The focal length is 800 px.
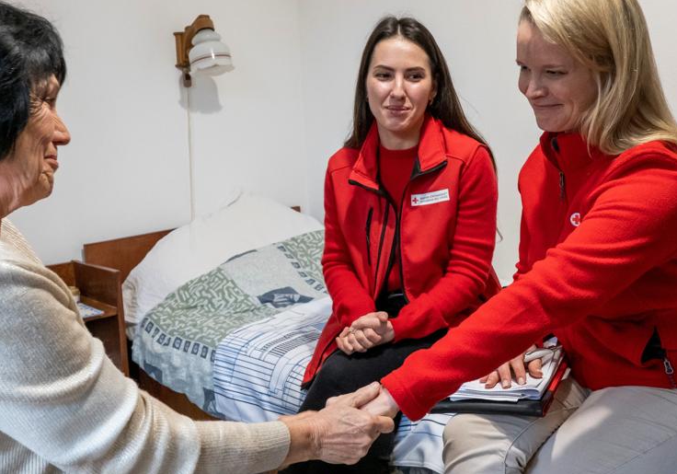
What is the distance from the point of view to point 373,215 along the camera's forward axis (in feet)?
6.95

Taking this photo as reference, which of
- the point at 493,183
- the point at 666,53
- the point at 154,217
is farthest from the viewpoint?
the point at 154,217

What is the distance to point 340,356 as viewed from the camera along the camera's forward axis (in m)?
1.91

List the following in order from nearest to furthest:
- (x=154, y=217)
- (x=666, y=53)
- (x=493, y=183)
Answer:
1. (x=493, y=183)
2. (x=666, y=53)
3. (x=154, y=217)

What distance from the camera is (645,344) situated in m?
1.49

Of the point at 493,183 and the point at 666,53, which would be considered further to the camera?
the point at 666,53

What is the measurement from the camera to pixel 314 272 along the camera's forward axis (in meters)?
2.95

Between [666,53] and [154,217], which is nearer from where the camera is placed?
[666,53]

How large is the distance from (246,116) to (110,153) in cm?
70

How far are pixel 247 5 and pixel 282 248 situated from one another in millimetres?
1155

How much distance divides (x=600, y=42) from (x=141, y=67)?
2.08 metres

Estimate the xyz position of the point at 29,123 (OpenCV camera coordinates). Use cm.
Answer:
(-43, -16, 108)

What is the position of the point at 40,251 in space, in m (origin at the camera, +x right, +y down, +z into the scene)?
(-1.10, 0.05, 2.88)

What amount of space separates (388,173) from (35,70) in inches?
47.5

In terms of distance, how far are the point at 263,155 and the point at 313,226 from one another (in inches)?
19.9

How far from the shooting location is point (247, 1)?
3479 millimetres

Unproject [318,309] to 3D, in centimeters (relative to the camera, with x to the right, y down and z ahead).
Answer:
(-7, 23, 259)

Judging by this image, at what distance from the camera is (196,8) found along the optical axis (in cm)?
327

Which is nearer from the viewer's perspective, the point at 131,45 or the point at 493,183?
the point at 493,183

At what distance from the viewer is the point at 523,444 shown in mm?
1495

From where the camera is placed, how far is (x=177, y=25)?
10.5 ft

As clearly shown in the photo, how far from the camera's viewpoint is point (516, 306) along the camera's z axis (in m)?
1.37

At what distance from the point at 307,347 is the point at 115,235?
1190 millimetres
